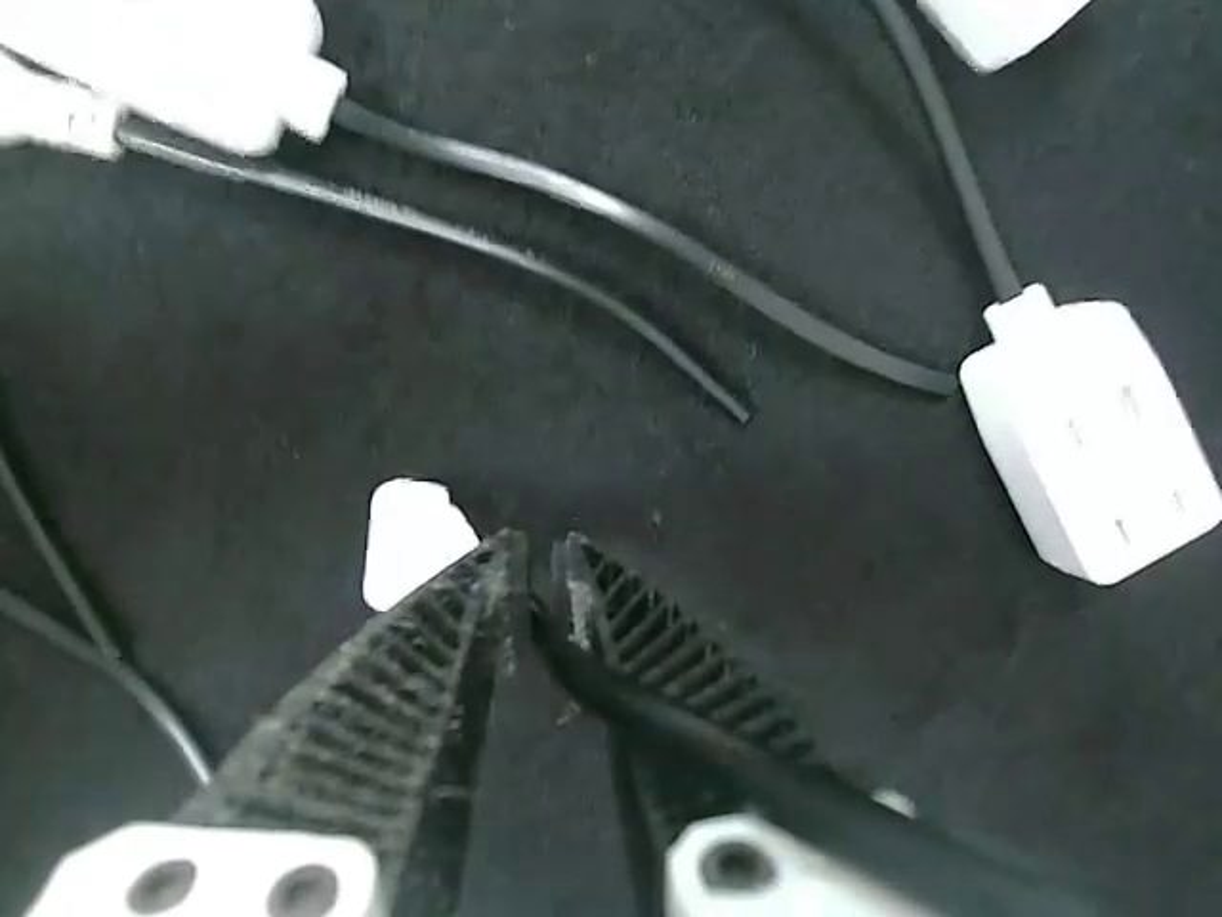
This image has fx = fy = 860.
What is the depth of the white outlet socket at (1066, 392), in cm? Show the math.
Actual size ≈ 5.7 cm
Edges: (1017, 294), (1152, 564)
Size in the image = √((1152 - 1017)² + (564 - 294)²) = 302 px
Distance from the camera = focal length · actual size / size in the image = 860 · 5.7 / 302 = 16.2 cm
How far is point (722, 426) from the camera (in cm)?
17.1
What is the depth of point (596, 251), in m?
0.163
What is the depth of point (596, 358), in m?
0.167
